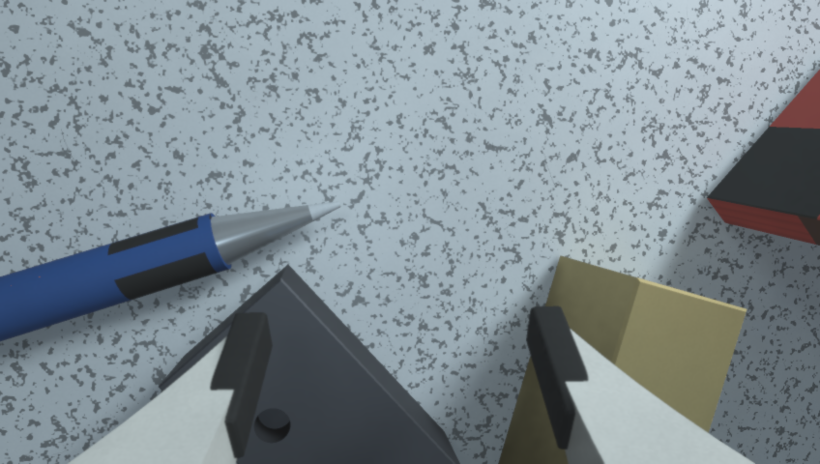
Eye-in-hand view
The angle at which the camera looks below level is 80°.
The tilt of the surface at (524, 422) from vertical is 0°.
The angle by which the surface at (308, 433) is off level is 0°.
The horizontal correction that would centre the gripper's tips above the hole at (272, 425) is 0.047 metres.
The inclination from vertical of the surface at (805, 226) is 0°.
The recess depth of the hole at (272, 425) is 0.009 metres.
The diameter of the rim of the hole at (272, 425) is 0.010 metres.
